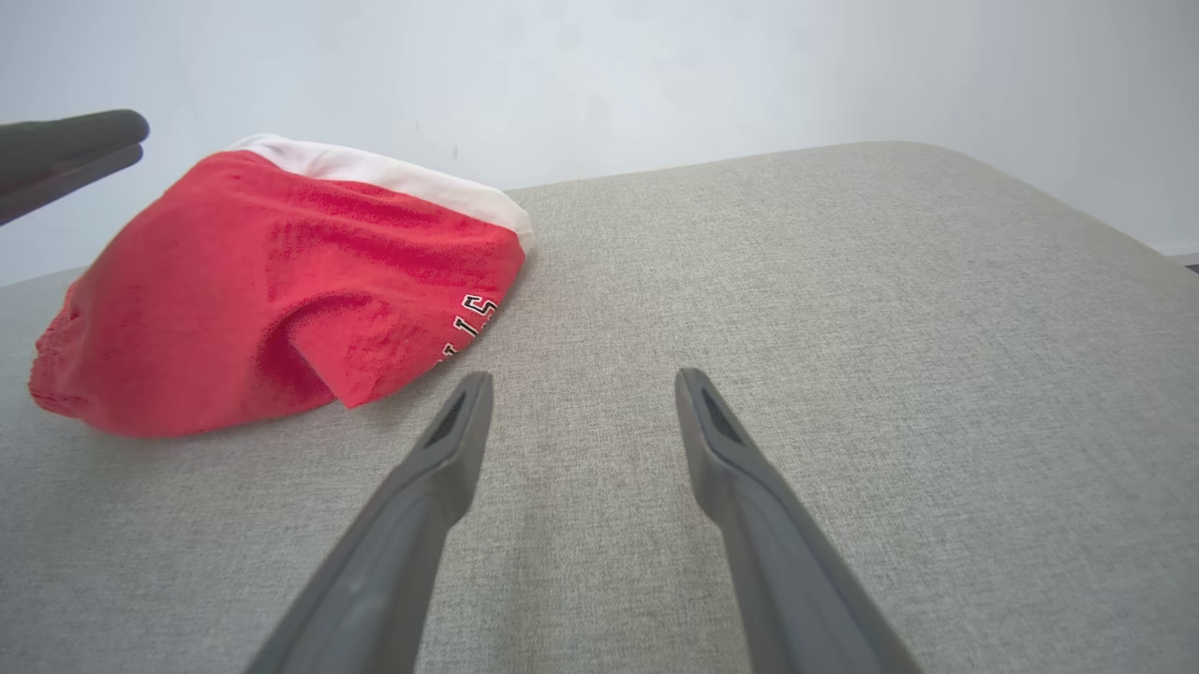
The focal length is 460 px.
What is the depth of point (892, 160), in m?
0.364
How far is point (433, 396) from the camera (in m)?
0.198
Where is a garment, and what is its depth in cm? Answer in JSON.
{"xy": [282, 282], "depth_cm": 16.1}
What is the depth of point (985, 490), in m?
0.146
